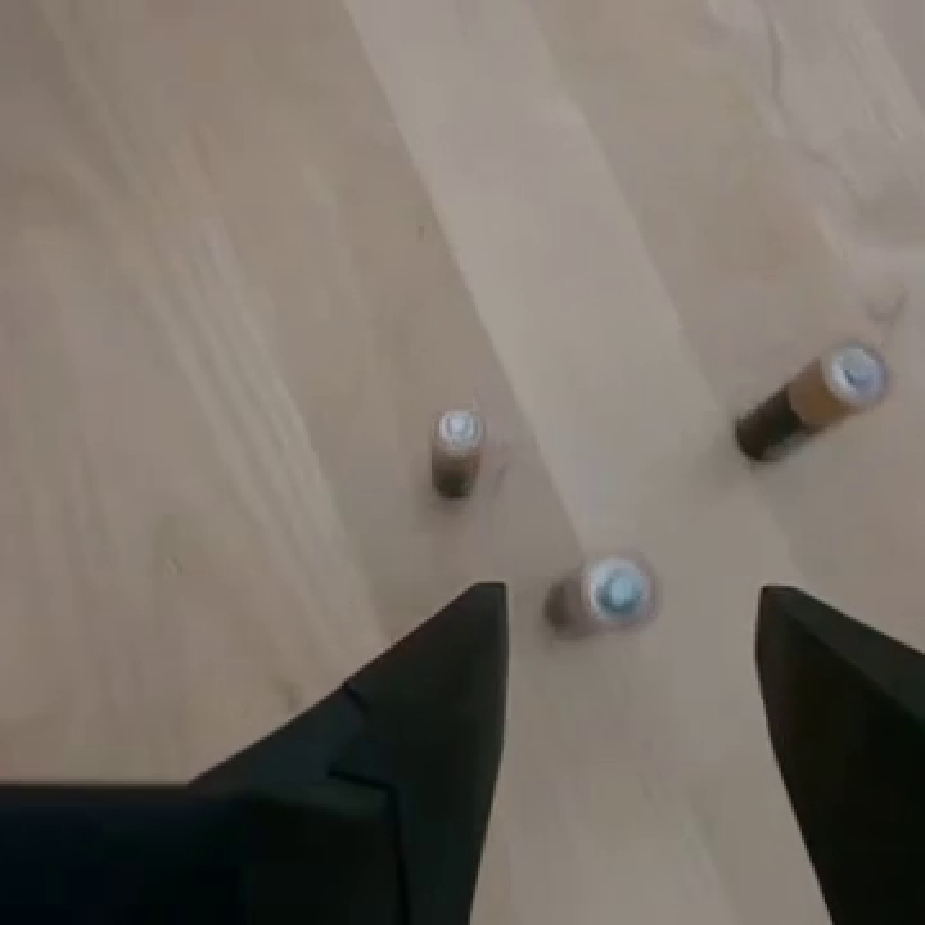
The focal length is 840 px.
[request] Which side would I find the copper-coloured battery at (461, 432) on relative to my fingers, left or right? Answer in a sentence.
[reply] In the photo, the copper-coloured battery at (461, 432) is found to the left of the gripper.
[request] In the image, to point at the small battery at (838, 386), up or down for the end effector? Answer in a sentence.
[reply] To be aimed dead at the small battery at (838, 386), I should move in my camera view up.
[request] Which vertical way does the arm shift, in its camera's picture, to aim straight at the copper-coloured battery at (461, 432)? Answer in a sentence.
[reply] Seen from the hand camera, aiming at the copper-coloured battery at (461, 432) calls for a shift up.
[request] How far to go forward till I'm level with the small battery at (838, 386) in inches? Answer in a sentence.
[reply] Counting only the direction the gripper points, the small battery at (838, 386) is ahead of the jaw tips by 2.1 inches.
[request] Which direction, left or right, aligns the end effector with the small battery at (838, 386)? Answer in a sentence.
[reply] To bring the tool in line with the small battery at (838, 386), nudge it right.
